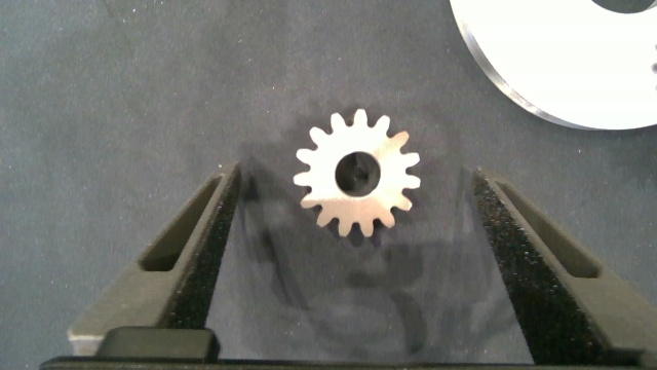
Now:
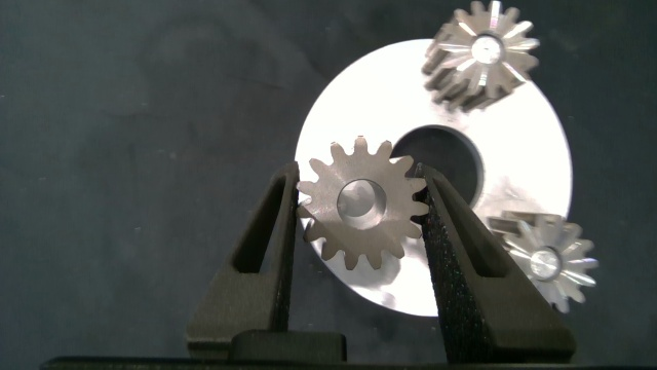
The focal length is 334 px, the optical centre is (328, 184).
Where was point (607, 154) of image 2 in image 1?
out of view
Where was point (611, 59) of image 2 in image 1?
out of view
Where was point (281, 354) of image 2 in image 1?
on the gripper
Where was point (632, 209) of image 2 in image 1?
out of view
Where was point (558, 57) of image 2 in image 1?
out of view
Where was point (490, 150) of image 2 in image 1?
out of view
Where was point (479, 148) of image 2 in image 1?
out of view
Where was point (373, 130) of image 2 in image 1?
out of view
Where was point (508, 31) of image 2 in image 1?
out of view
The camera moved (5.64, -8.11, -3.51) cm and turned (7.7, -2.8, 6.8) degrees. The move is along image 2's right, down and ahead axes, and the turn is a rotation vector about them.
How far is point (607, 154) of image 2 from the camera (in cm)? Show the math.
In image 1: out of view, so can't triangulate
Estimated depth ≈ 17.9 cm
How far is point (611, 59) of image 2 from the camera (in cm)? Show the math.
In image 1: out of view, so can't triangulate
Estimated depth ≈ 18.3 cm
